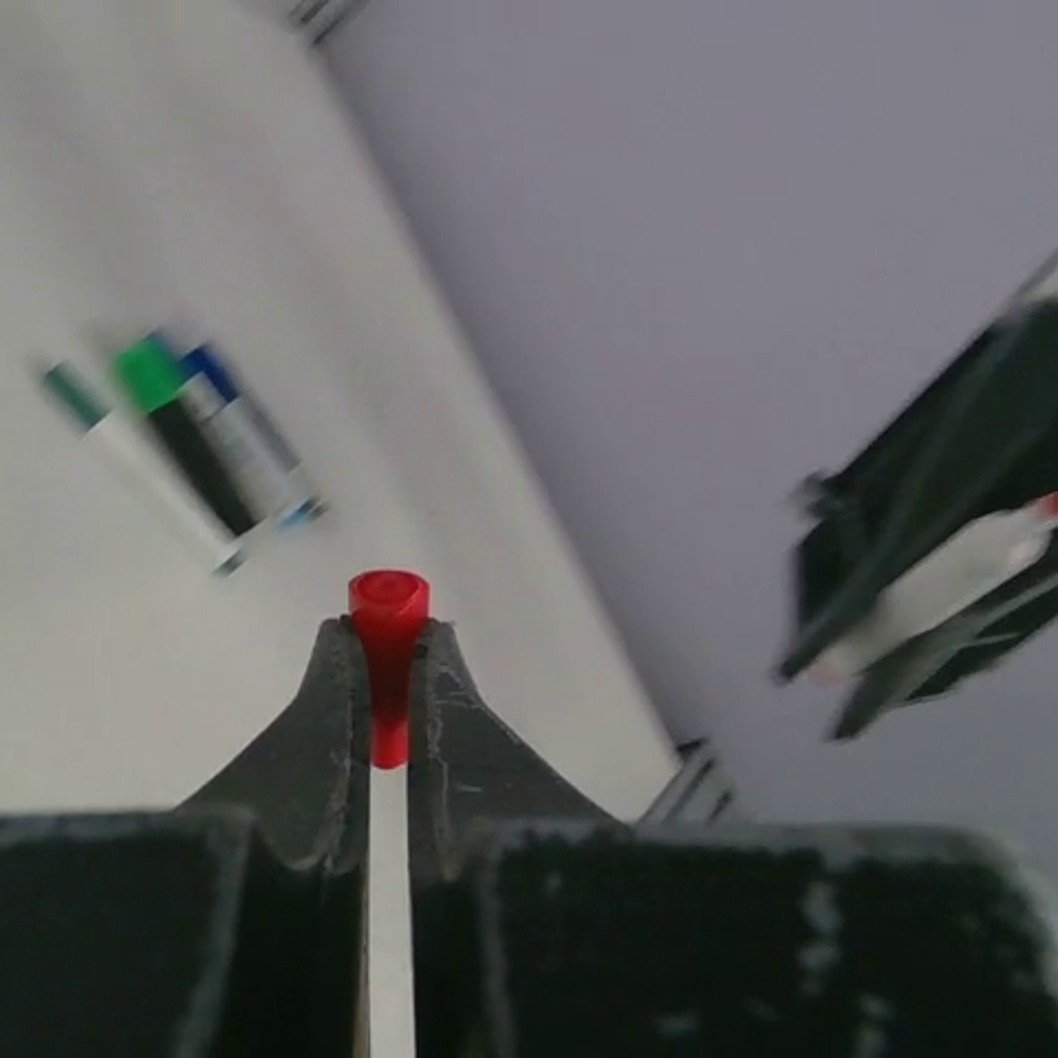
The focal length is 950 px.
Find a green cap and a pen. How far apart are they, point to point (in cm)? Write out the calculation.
Green cap: pixel (60, 380), depth ~ 42.2 cm
Pen: pixel (111, 430), depth ~ 43.1 cm
Gap across the image ~ 3.0 cm
Depth gap = 43.1 - 42.2 = 0.9 cm
Distance = sqrt(gap across the image**2 + depth gap**2) = sqrt(3.0**2 + 0.9**2) = 3.1 cm
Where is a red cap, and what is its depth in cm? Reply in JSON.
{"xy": [384, 594], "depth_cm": 14.1}
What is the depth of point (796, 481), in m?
0.720
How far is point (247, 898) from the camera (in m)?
0.037
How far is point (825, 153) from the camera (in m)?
0.679
